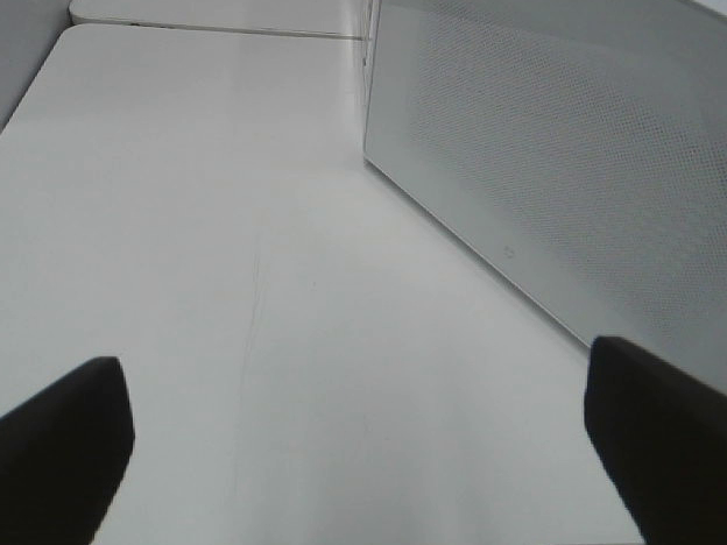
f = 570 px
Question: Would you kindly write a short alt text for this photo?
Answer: A gripper's view of a bare, pale surface with a grey, finely dotted panel at the upper right and two dark fingertips at the lower corners.

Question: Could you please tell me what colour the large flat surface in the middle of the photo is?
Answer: The large flat surface is a pale whitish grey.

Question: What distance is there between point (117, 284) and the table at (202, 226)?
Answer: 3.3 in.

Question: Find the depth of the table at (202, 226).
Answer: 19.2 in.

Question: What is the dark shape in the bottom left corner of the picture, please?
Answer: It appears to be one of the gripper's own fingers, seen as a dark, rounded shape at the edge of the view.

